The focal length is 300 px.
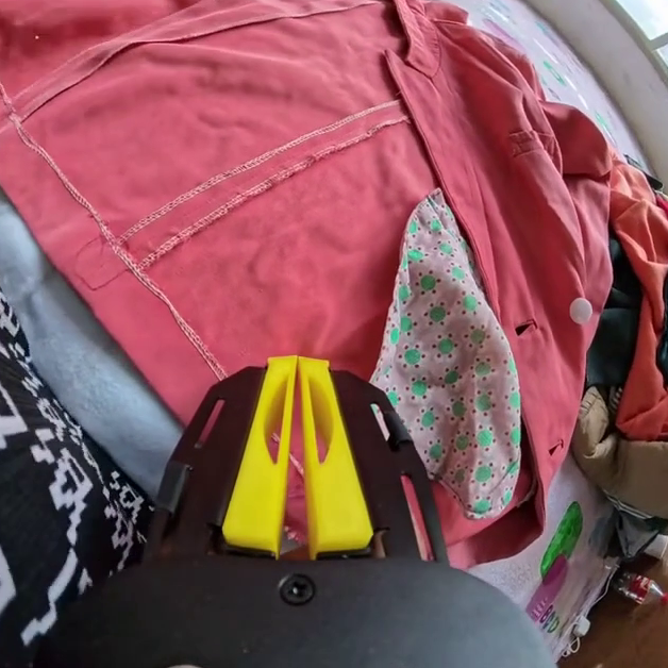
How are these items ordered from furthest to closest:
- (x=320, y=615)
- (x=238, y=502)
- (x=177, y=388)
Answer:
1. (x=177, y=388)
2. (x=238, y=502)
3. (x=320, y=615)

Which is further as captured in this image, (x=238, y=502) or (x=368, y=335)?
(x=368, y=335)

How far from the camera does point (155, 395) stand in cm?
17.7

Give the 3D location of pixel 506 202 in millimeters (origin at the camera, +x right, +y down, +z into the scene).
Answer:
(205, -153, 305)

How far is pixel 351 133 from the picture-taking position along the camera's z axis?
248 mm

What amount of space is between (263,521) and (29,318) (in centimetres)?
23.9

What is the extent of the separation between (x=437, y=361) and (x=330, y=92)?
0.900 ft

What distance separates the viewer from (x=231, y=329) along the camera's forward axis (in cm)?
19.8

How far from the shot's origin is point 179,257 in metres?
0.189

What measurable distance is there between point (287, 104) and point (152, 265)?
0.189 metres

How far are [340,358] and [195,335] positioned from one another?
104 mm

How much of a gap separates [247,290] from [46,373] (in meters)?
0.166

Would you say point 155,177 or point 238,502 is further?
point 155,177

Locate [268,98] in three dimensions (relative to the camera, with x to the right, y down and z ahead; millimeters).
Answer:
(-51, -215, 220)

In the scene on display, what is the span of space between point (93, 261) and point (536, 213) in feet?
1.419

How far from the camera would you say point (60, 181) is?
15.6cm

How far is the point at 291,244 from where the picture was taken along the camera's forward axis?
0.717 feet

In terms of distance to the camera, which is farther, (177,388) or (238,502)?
(177,388)

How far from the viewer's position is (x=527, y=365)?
27.1 cm

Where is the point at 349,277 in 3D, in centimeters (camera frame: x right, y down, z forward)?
(1.2, -4.4, 22.9)

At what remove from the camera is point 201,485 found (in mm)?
62

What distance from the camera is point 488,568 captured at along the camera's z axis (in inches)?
11.35

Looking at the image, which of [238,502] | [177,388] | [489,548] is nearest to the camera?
[238,502]
